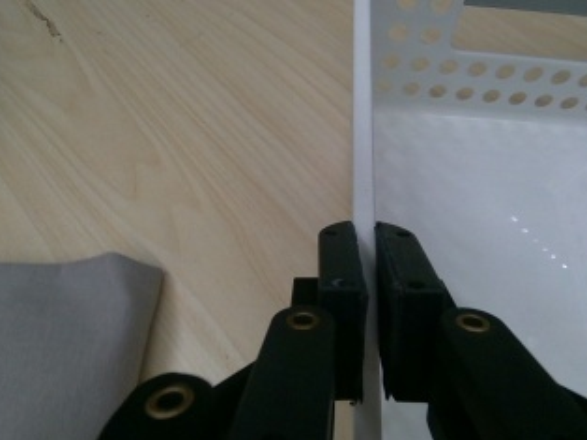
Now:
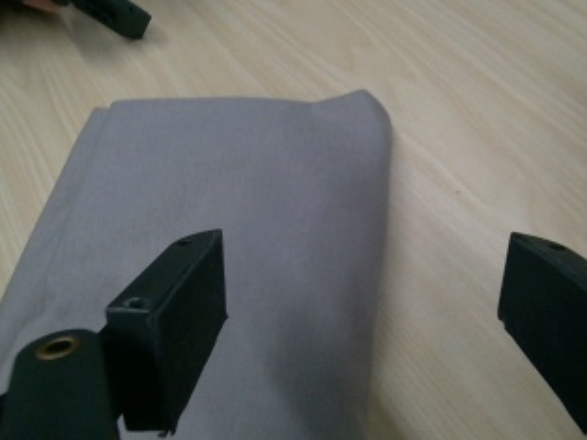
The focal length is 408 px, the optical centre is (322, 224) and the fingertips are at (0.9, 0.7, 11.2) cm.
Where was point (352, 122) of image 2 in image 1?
[96, 296]
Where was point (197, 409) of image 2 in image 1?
out of view
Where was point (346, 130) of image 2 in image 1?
[88, 308]
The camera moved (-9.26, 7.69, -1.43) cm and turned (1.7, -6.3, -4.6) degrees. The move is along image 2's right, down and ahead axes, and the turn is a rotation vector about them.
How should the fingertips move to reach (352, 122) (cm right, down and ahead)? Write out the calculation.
Same point in image 1: (96, 296)
Lens distortion: small
Corrected for the turn = (96, 296) rotated by (-1.7, 6.3, 4.6) degrees = (145, 289)
Disparity in x = 145 - 352 = -207 px
Pixels from centre = 145 - 322 = -177 px
Depth = (focal length · move right - pixels from centre · move ahead) / disparity = (408 · (-9.26) - (-177) · (-1.43)) / (-207) = (-3778.08 - 253.11) / (-207) = -4031.19 / (-207) = 19.5 cm
Right of the camera = (x - centre x) · depth / focal length = (352 - 322) · 19.5 / 408 = 1.4 cm
Down from the camera = (y - centre y) · depth / focal length = (122 - 224) · 19.5 / 408 = -4.9 cm
From the fingertips = (right, down, depth) - fingertips = (1.4, -4.9, 19.5) - (0.9, 0.7, 11.2) = (0.5, -5.6, 8.3) cm
Between the fingers? no
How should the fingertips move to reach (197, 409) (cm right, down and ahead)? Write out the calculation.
Same point in image 1: out of view, so can't triangulate
Depth by eye ≈ 14.6 cm
Right of the camera = (x - centre x) · depth / focal length = (197 - 322) · 14.6 / 408 = -4.5 cm
Down from the camera = (y - centre y) · depth / focal length = (409 - 224) · 14.6 / 408 = 6.6 cm
From the fingertips = (right, down, depth) - fingertips = (-4.5, 6.6, 14.6) - (0.9, 0.7, 11.2) = (-5.4, 5.9, 3.4) cm
Between the fingers? no
